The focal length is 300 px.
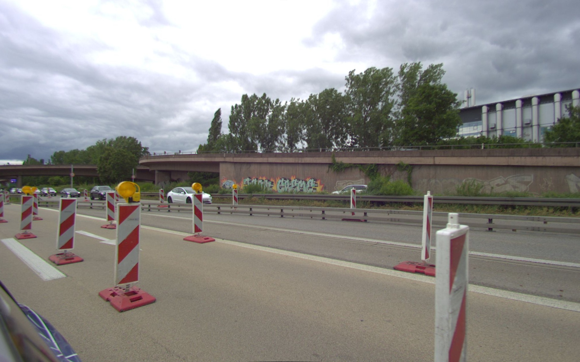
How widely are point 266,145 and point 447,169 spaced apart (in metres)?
42.4

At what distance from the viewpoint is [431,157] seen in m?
25.7

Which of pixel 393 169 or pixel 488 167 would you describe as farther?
pixel 393 169

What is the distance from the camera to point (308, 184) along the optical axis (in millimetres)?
34850

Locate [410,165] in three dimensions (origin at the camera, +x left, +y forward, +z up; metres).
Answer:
(-11.22, 27.13, 1.30)

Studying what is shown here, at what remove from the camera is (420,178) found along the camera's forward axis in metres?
26.7

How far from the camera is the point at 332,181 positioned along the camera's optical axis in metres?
32.7

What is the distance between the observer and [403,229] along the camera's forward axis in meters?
9.80

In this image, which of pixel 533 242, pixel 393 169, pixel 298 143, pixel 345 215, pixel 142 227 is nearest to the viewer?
pixel 533 242

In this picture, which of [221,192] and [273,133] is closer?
[221,192]

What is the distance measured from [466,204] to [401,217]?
3.49 meters

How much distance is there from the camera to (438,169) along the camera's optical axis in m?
25.7

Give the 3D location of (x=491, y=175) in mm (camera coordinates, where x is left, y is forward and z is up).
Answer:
(-15849, 23215, 338)

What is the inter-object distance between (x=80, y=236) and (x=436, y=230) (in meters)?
11.2

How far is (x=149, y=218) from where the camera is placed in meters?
14.6

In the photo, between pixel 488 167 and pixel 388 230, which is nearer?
pixel 388 230

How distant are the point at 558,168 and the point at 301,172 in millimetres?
22458

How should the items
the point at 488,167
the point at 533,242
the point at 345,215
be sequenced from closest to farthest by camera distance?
the point at 533,242, the point at 345,215, the point at 488,167

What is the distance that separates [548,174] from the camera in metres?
21.0

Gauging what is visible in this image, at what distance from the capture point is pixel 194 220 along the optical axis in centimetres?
805

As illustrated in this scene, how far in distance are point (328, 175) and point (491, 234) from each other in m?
24.5

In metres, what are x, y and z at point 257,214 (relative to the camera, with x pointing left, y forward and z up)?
(1.37, 14.49, -1.59)

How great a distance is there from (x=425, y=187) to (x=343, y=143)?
2810cm
